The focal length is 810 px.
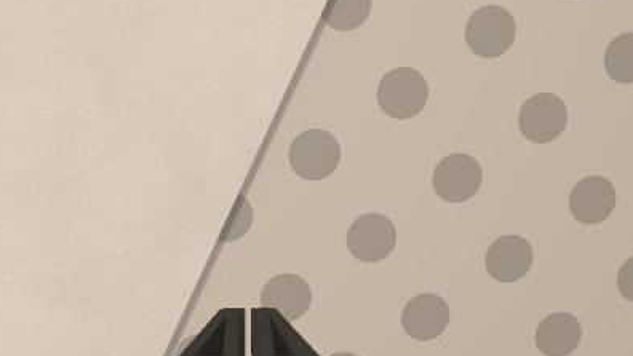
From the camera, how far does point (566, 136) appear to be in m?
0.209

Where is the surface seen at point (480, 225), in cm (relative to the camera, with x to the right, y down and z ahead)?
(4.1, 1.2, 20.9)

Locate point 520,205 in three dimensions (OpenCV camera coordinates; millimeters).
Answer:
(51, 7, 210)

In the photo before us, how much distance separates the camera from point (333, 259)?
0.203m

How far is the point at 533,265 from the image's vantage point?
0.215 meters

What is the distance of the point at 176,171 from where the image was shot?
189 millimetres

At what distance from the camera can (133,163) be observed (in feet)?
0.613

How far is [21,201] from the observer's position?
18.3 cm

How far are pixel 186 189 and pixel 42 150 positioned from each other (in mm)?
34

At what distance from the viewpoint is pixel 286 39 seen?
0.616ft

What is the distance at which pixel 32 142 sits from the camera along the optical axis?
181 mm

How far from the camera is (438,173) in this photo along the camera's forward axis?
0.204 meters

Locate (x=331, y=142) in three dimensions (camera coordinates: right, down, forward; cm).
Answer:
(0.4, -0.9, 19.7)
